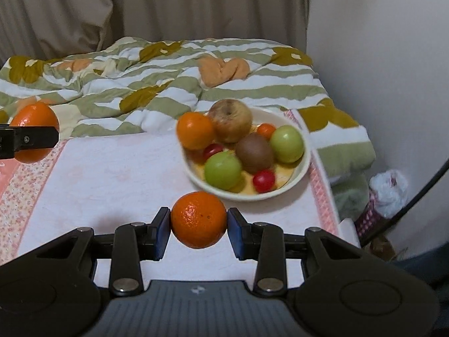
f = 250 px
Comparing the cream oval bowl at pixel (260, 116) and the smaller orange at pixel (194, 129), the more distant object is the cream oval bowl.
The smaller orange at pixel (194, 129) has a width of 5.6 centimetres.
